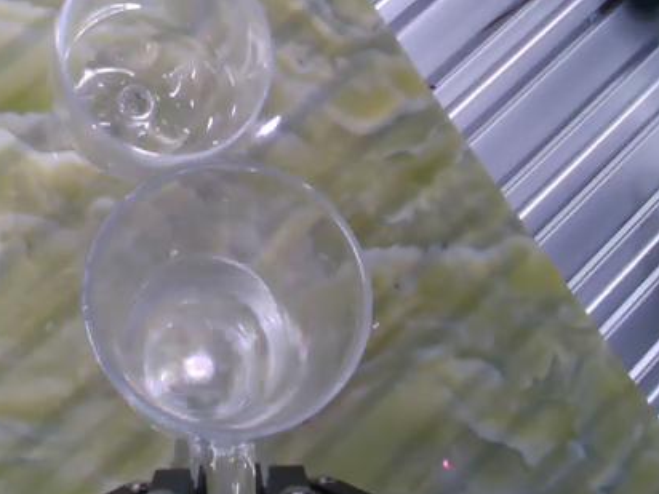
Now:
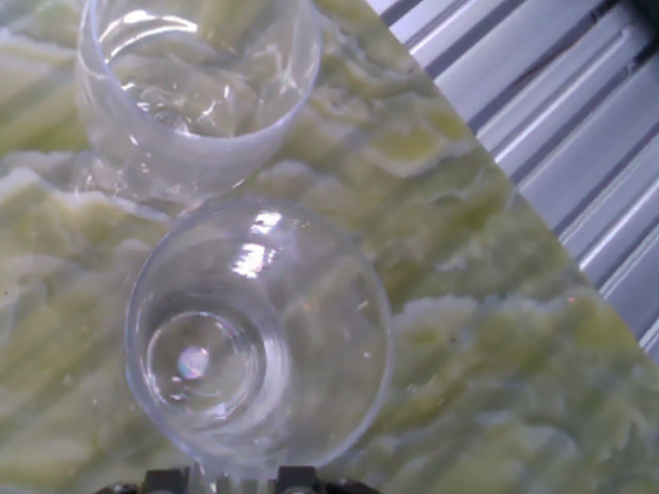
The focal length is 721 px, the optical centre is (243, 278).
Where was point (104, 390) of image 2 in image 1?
[82, 335]
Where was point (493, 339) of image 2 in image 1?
[433, 285]
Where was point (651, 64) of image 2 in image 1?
[614, 16]
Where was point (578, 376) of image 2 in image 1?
[507, 316]
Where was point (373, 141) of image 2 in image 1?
[334, 99]
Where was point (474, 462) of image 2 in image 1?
[408, 392]
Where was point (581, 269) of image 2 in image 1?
[520, 219]
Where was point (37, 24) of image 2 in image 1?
out of view
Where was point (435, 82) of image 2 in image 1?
[398, 38]
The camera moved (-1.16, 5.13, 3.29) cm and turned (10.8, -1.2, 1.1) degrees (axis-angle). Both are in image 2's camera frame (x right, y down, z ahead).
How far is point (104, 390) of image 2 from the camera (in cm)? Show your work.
In image 1: (82, 335)
Lens distortion: small
Corrected for the turn = (82, 335) rotated by (-10.8, 1.2, -1.1) degrees = (95, 478)
Disparity in y = 478 - 390 = 88 px
Pixels from centre = 478 - 278 = 200 px
Depth = (focal length * move down - pixels from centre * move ahead) / disparity = (721 * 5.13 - 200 * 3.29) / 88 = (3698.73 - 658) / 88 = 3040.73 / 88 = 34.6 cm
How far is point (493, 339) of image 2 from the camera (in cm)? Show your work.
In image 1: (433, 285)
Lens distortion: small
Corrected for the turn = (433, 285) rotated by (-10.8, 1.2, -1.1) degrees = (455, 419)
Disparity in y = 419 - 339 = 80 px
Pixels from centre = 419 - 278 = 141 px
Depth = (focal length * move down - pixels from centre * move ahead) / disparity = (721 * 5.13 - 141 * 3.29) / 80 = (3698.73 - 463.89) / 80 = 3234.84 / 80 = 40.4 cm
